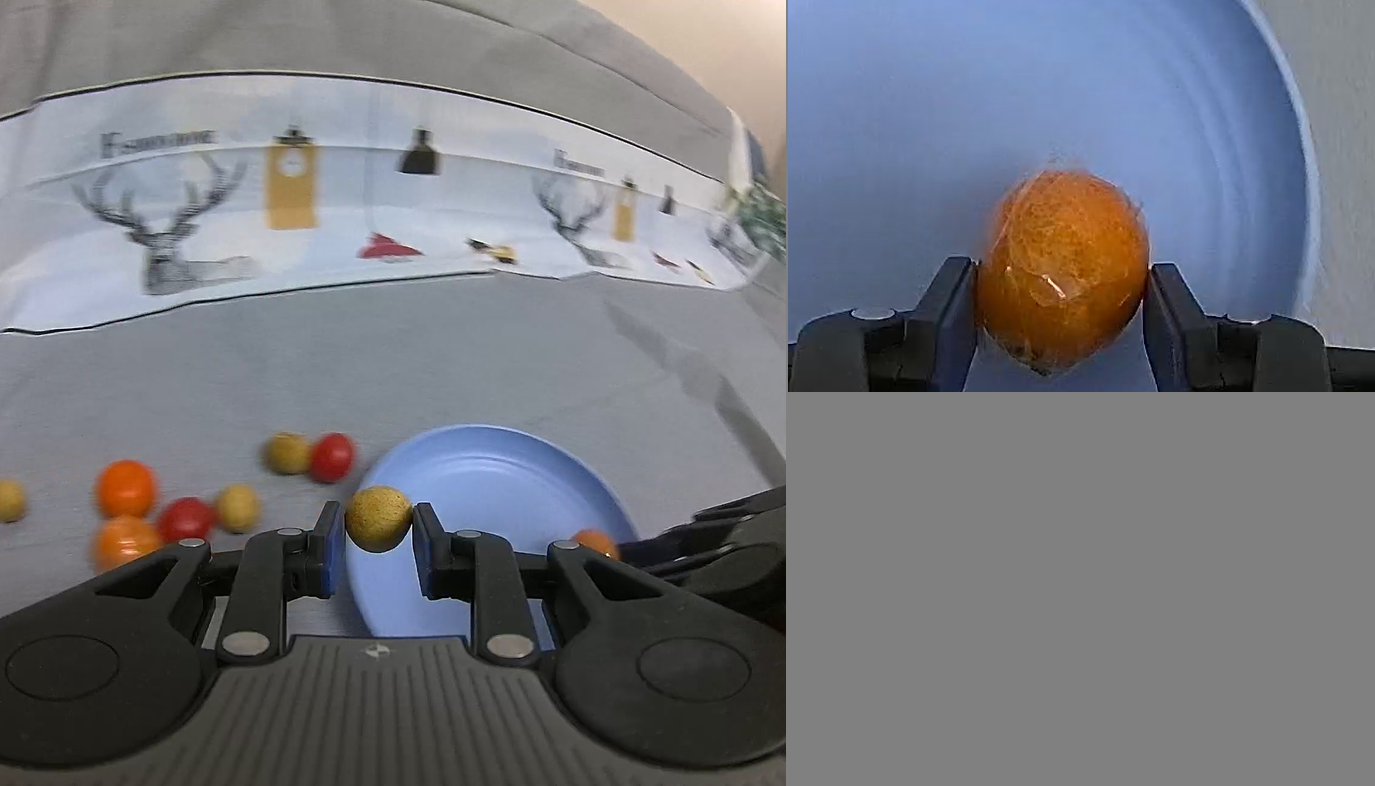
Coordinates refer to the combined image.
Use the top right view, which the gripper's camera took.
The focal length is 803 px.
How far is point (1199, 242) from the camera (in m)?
0.194
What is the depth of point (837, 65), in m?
0.227
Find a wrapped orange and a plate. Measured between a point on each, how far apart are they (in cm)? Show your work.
Wrapped orange: at (1063, 272), depth: about 12.9 cm
Plate: at (857, 61), depth: about 22.7 cm
Gap across the image: about 7.1 cm
Depth gap = 22.7 - 12.9 = 9.8 cm
Distance = sqrt(gap across the image^2 + depth gap^2) = sqrt(7.1^2 + 9.8^2) = 12.1 cm
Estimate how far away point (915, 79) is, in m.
0.224
